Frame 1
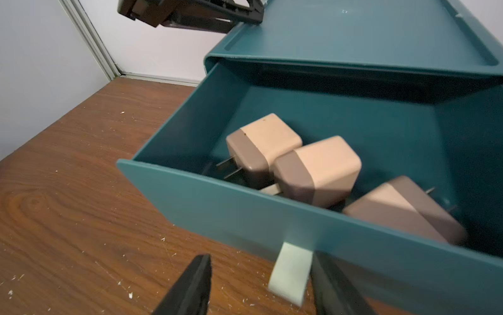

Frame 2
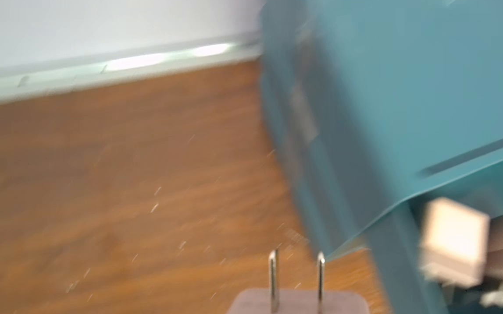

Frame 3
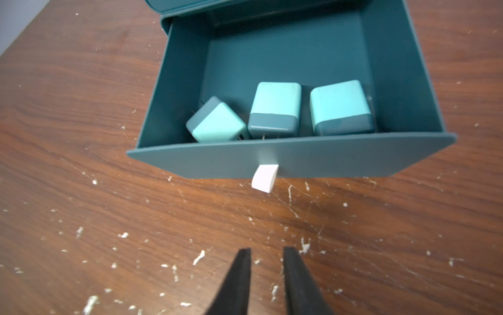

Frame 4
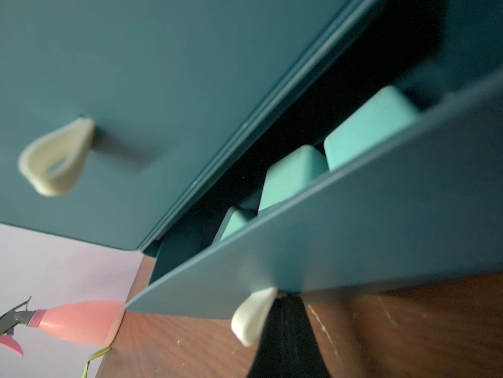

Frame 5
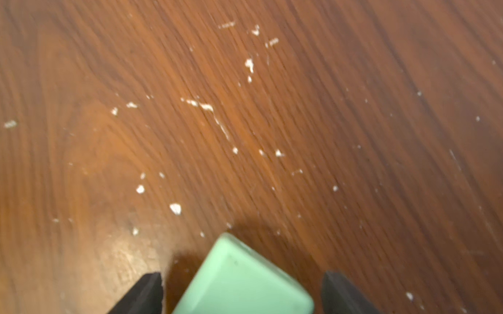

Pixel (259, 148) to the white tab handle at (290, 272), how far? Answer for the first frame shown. 7.0 cm
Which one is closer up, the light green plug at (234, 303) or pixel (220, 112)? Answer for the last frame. the light green plug at (234, 303)
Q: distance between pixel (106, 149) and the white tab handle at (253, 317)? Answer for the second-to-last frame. 7.5 cm
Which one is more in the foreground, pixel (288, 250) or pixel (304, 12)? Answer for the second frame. pixel (304, 12)
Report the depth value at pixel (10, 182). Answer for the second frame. 39.0 cm
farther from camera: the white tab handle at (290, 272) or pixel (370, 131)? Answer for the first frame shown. pixel (370, 131)
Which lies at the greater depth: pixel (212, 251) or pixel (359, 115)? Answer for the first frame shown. pixel (212, 251)
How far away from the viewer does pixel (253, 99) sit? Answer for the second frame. 43.7 cm
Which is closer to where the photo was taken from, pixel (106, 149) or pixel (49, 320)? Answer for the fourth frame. pixel (106, 149)
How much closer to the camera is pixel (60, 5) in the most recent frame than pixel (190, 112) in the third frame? 6.6 cm
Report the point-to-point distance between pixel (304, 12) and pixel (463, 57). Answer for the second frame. 9.9 cm
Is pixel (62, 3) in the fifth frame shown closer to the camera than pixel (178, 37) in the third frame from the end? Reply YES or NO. YES
